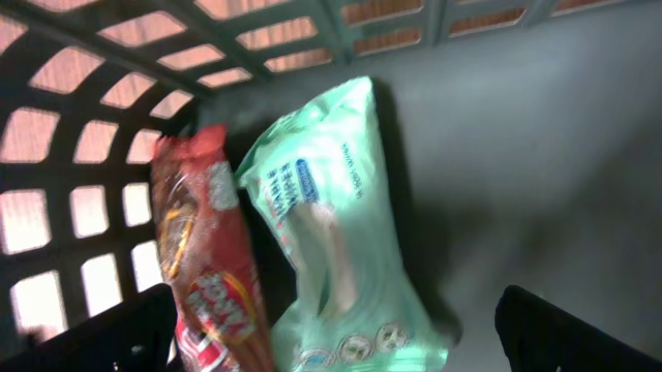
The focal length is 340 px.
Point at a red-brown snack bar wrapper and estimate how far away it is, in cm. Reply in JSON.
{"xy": [205, 254], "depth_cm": 13.0}
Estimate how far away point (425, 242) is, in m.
0.158
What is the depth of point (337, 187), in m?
0.133
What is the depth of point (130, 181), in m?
0.155
